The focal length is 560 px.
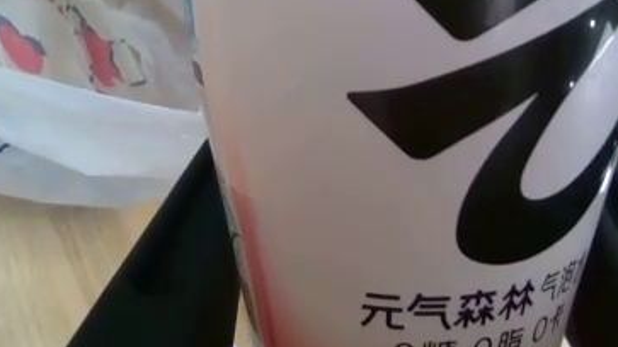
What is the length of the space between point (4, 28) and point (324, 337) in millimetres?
274

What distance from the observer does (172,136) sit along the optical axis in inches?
8.38

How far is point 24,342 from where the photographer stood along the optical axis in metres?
0.21

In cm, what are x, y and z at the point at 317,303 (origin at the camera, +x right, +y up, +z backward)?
(0.1, -1.7, -7.3)

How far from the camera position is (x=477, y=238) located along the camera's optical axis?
6.6 cm

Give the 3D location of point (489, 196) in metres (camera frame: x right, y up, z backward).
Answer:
(0.021, -0.003, -0.064)

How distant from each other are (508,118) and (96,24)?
0.37 meters

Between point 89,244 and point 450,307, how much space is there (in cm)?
22.7

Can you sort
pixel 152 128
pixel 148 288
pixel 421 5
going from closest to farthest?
pixel 421 5, pixel 148 288, pixel 152 128

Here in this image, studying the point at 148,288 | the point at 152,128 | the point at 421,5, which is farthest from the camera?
the point at 152,128

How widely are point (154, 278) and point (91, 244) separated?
0.20 metres

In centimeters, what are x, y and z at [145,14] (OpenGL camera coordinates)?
(-12.3, 12.2, -43.1)

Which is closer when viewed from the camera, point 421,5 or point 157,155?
point 421,5

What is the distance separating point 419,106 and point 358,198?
13 mm

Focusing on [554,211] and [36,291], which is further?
[36,291]

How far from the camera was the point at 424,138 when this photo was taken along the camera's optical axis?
0.196 feet

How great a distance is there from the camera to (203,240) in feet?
0.30

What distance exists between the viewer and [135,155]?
8.33 inches

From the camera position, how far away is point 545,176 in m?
0.06

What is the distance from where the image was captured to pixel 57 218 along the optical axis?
253mm

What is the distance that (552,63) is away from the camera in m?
0.06

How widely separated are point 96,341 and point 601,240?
75 millimetres

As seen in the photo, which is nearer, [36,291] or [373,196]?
[373,196]
